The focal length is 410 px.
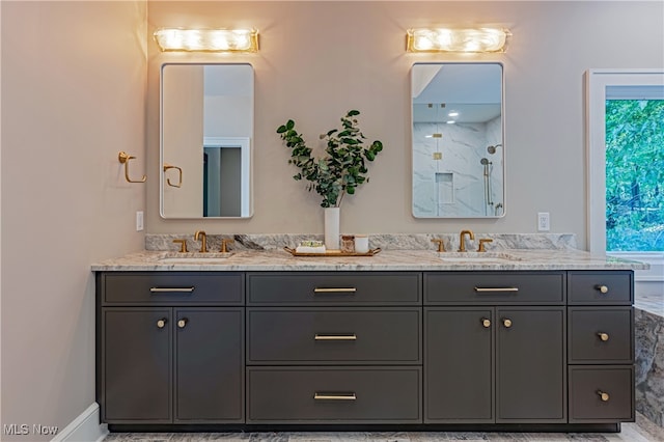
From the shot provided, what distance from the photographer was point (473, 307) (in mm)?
1888

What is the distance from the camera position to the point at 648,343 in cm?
210

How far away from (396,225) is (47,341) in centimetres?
181

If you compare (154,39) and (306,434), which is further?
(154,39)

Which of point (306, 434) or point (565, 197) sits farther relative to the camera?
point (565, 197)

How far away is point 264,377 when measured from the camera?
6.20 ft

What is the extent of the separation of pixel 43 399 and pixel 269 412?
2.96 ft

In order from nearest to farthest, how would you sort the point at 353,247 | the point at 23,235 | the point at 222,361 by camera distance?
the point at 23,235 < the point at 222,361 < the point at 353,247

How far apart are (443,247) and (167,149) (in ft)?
5.84

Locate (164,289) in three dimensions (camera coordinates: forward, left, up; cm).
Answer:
(188, 78, -32)

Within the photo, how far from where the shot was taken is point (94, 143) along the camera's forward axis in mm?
1899

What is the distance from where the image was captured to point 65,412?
1.68 metres

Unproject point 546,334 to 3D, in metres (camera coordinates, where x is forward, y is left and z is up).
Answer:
(1.89, -0.99, -0.53)

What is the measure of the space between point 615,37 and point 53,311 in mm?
3304

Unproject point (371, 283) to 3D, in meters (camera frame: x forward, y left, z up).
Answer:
(1.89, -0.19, -0.29)

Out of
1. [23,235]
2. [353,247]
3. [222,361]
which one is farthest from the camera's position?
[353,247]

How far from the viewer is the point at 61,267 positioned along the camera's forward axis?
165 centimetres

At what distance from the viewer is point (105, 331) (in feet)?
6.16

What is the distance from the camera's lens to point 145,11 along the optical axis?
2.47 metres

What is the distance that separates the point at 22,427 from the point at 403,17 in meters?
2.72

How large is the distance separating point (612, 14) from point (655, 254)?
59.8 inches

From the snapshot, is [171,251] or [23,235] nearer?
[23,235]

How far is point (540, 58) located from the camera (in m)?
2.49
